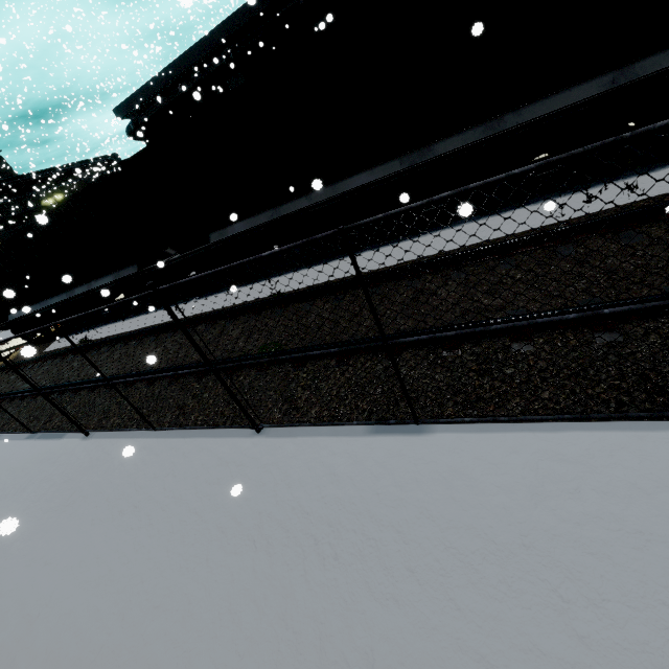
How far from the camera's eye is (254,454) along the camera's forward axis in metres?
4.13

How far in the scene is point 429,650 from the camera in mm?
2168

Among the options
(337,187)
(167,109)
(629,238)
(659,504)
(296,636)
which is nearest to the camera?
(659,504)

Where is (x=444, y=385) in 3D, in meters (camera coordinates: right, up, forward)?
(1.19, -0.55, 3.60)

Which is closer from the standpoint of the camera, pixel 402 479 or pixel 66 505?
pixel 402 479

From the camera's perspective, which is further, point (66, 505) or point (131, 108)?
point (131, 108)

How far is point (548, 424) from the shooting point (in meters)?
2.87

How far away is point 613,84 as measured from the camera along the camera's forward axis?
5.13 meters

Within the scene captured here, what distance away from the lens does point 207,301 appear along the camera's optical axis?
10117 mm

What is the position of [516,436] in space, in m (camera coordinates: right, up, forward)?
(1.58, -0.88, 2.89)

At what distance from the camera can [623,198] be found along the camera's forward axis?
5.39 metres

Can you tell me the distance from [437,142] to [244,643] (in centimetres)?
764

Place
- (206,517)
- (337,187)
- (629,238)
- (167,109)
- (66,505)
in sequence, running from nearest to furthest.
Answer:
(206,517), (629,238), (66,505), (337,187), (167,109)

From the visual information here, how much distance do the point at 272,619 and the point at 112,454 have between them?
417 cm

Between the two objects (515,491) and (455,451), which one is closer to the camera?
(515,491)

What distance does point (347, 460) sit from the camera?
3.42 meters

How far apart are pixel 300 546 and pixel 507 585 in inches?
69.6

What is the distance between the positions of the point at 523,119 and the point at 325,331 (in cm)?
494

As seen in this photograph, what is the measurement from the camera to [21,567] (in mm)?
4516

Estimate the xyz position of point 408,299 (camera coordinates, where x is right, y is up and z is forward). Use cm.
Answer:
(118, 56, 537)

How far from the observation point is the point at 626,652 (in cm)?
179

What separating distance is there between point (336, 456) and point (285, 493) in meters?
0.70

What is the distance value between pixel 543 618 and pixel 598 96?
6.92 metres
